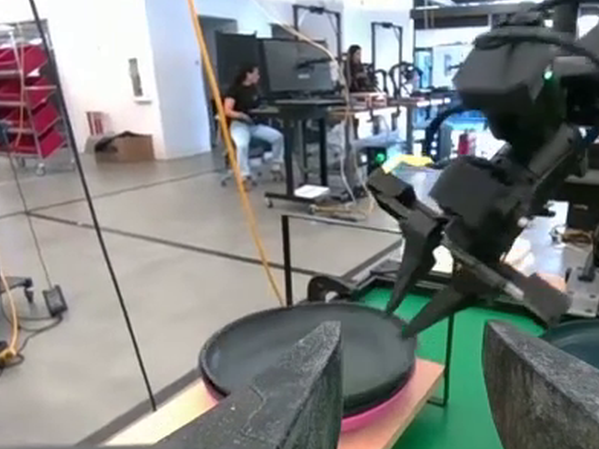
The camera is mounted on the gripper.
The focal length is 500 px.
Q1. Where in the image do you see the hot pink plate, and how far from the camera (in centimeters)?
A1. (381,414), 42 centimeters

